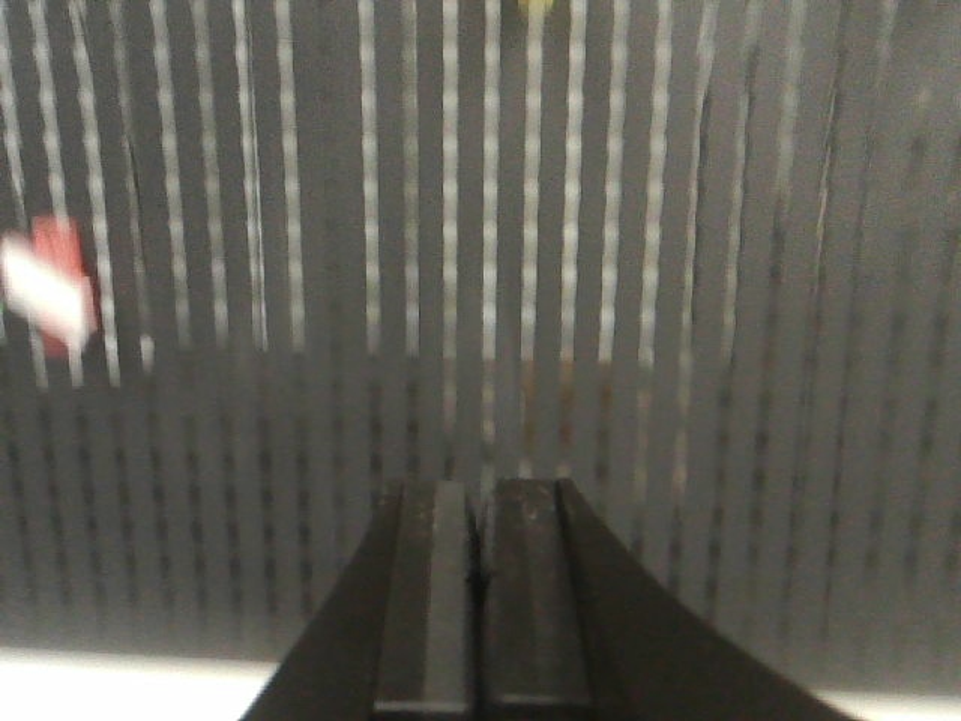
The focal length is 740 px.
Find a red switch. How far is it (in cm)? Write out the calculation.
Pixel: (47, 286)
Endpoints: (30, 230), (67, 358)
Size in the image = sqrt((67 - 30)^2 + (358 - 230)^2) = 133 px
True size: about 5.6 cm
Distance = focal length * true size / size in the image = 740 * 5.6 / 133 = 31.2 cm
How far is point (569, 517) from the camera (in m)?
0.099
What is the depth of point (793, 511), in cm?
31.7
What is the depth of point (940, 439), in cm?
30.9
